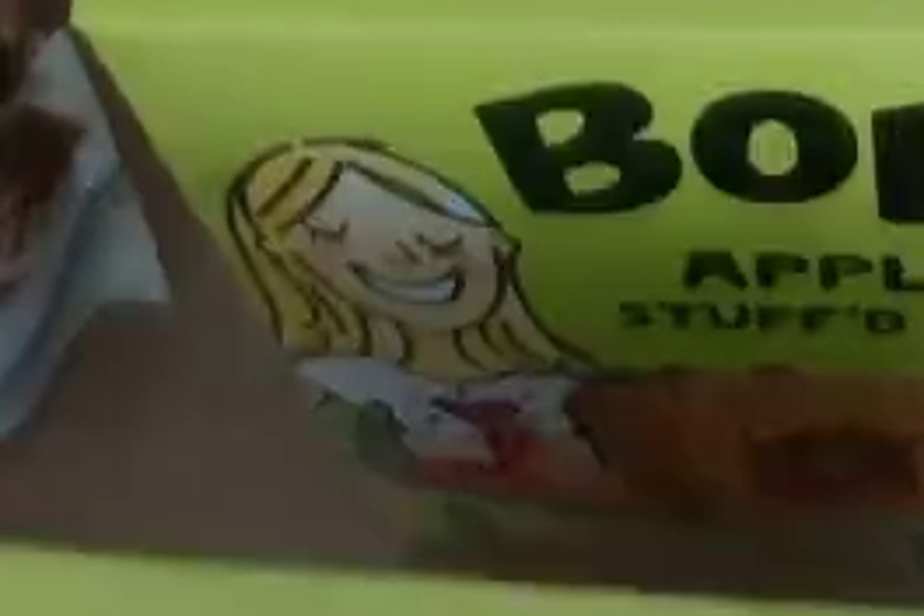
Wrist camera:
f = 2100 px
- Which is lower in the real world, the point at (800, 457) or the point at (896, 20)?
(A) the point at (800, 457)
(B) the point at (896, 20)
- A
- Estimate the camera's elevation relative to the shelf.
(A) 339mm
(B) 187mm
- A
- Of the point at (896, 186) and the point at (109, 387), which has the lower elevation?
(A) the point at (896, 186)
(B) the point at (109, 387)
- B
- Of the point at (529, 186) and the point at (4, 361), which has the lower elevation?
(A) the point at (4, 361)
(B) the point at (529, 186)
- A
